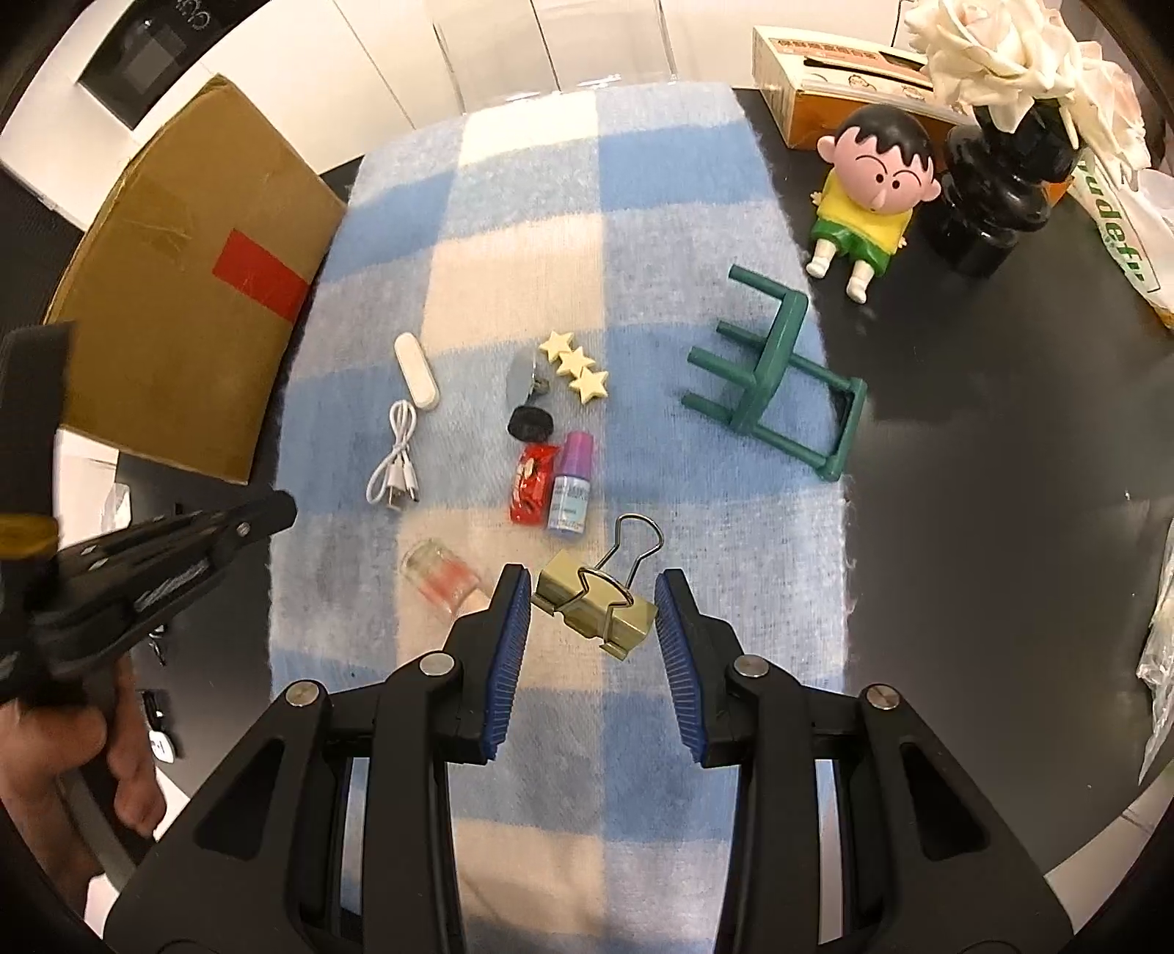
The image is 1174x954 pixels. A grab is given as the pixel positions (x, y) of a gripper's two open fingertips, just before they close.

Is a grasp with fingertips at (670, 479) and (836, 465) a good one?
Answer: No

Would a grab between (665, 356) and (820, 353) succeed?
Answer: Yes

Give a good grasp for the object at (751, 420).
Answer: [[755, 453], [809, 308]]

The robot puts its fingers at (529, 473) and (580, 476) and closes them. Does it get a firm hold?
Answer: No

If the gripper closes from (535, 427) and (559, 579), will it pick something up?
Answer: No

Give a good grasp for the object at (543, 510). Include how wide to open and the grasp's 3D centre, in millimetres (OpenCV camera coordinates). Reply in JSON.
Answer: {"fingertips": [[508, 470], [605, 478]], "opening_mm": 55, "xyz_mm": [-18, 5, 246]}

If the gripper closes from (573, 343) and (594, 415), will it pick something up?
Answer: No

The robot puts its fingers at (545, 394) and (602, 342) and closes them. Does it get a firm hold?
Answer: Yes

